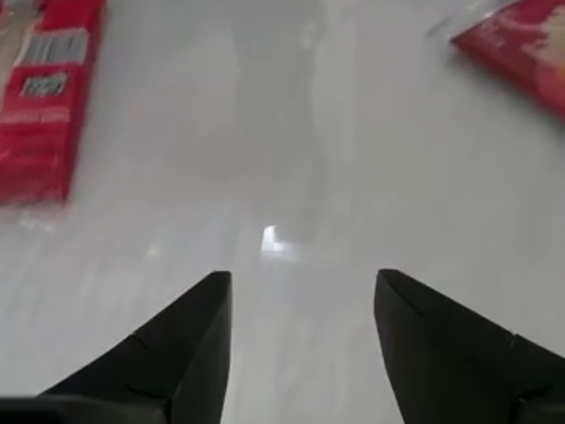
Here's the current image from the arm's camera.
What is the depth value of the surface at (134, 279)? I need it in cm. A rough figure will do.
Close to 20cm.
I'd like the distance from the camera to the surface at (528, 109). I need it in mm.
Estimated at 235mm.
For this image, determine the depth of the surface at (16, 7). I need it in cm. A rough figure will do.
Approximately 30cm.
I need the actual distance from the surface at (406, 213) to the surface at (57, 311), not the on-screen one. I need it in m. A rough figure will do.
~0.15m
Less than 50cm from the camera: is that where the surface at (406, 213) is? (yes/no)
Yes.
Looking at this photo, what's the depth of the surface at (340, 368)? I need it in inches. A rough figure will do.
It's about 7in away.
